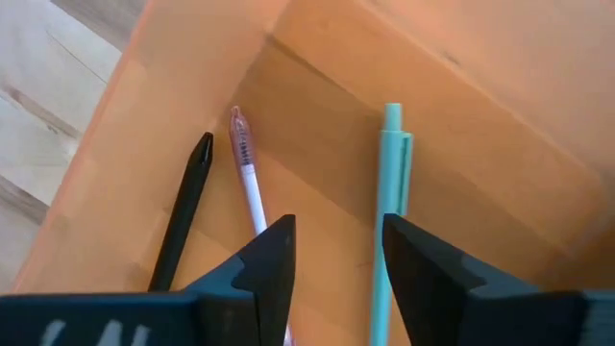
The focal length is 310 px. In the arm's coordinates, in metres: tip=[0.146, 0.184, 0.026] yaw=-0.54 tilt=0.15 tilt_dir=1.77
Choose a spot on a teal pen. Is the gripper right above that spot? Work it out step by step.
Teal pen: pixel (396, 139)
Spot straight below the gripper: (344, 193)
Gap right in the image ≈ 0.021 m
Gap up in the image ≈ 0.027 m
Image right, in the arm's axes = (cos(yaw), sin(yaw)) = (cos(-0.54), sin(-0.54)) = (0.858, -0.514)
Image up, in the arm's axes = (-sin(yaw), cos(yaw)) = (0.514, 0.858)
Move = gap right · image right + gap up · image up = 0.021 · (0.858, -0.514) + 0.027 · (0.514, 0.858) = (0.032, 0.012) m
Target = tip + move = (0.146, 0.184) + (0.032, 0.012) = (0.178, 0.196) m
Distance to move = √(0.032² + 0.012²) = 0.034 m
Lined up (within 0.02 m)? 0.034 ≥ 0.02, so no
